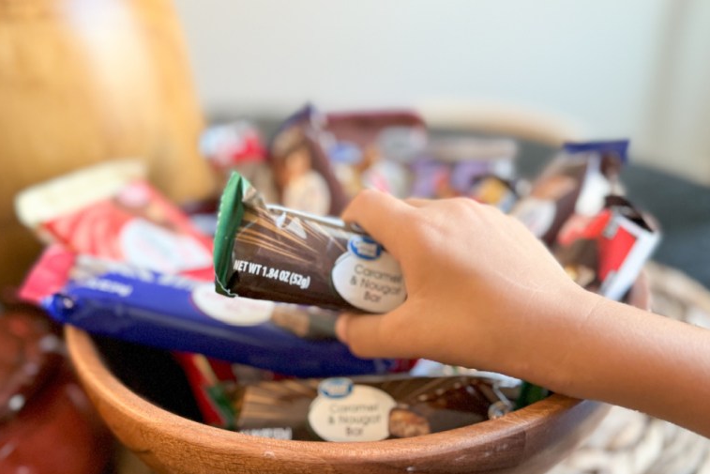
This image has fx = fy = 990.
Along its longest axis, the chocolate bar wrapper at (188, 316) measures 16.4 centimeters.
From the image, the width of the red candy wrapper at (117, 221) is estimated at 5.2 centimeters.
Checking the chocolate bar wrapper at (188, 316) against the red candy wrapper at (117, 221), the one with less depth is the chocolate bar wrapper.
